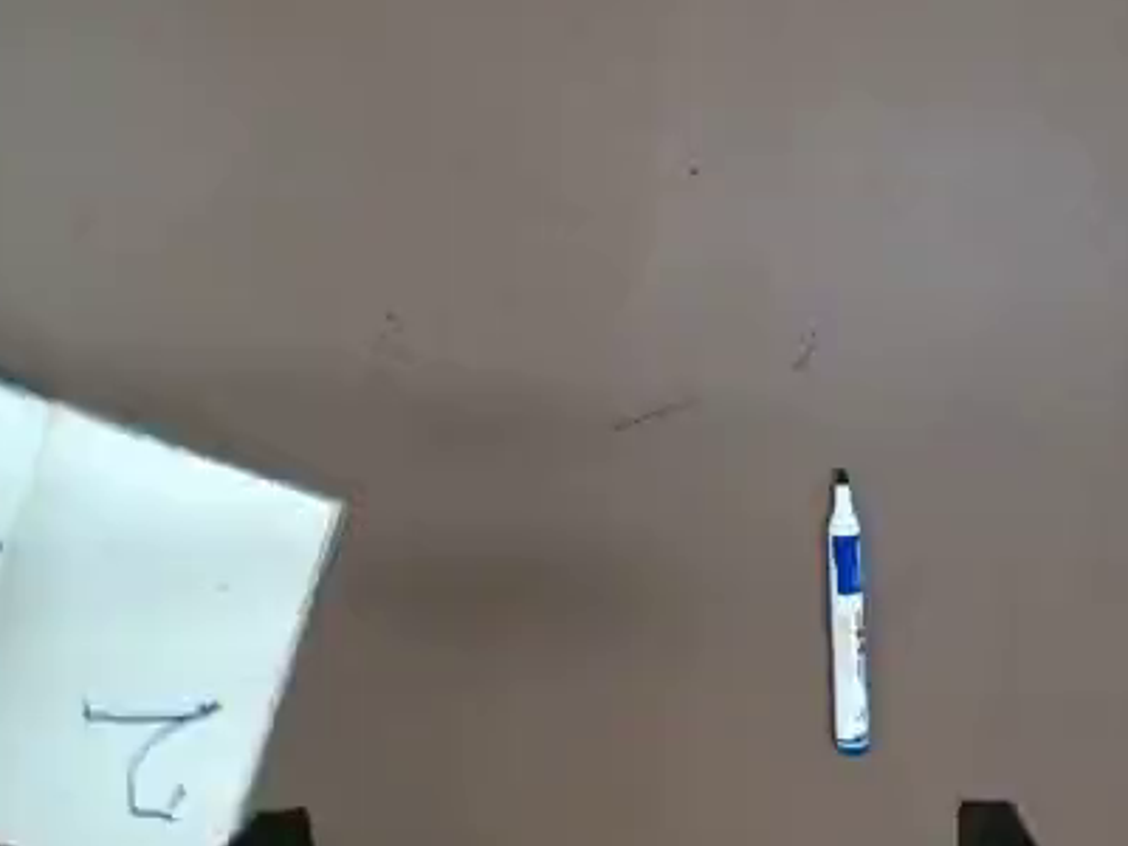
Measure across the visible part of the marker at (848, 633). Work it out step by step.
Real size ≈ 13.7 cm
Edges: (843, 469), (852, 754)
Size in pixels = √((852 - 843)² + (754 - 469)²) = 285 px
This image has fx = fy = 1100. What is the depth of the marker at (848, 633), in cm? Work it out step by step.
Depth = focal length × real size / size in pixels = 1100 × 13.7 / 285 = 52.9 cm
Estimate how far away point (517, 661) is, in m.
0.53
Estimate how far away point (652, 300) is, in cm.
50.7
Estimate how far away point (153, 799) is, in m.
0.52
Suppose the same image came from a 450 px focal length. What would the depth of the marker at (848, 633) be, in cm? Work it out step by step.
Depth = focal length × real size / size in pixels = 450 × 13.7 / 285 = 21.6 cm
